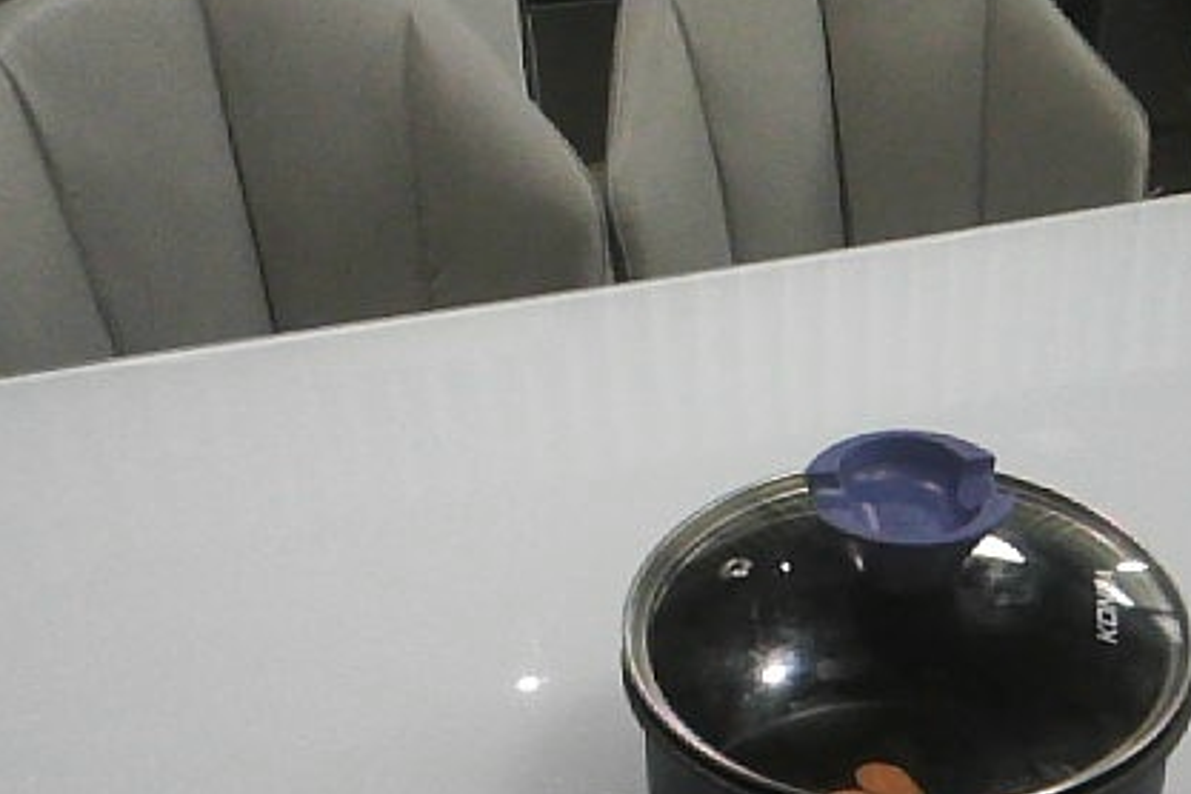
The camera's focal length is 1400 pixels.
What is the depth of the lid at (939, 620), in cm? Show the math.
True span ≈ 17.1 cm
Edge pixels: (630, 600), (1188, 637)
Span in the image = √((1188 − 630)² + (637 − 600)²) = 559 px
Depth = focal length × true span ÷ span in the image = 1400 × 17.1 ÷ 559 = 42.8 cm
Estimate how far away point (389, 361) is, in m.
0.85
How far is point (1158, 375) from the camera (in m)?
0.81
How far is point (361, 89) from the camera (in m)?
1.06
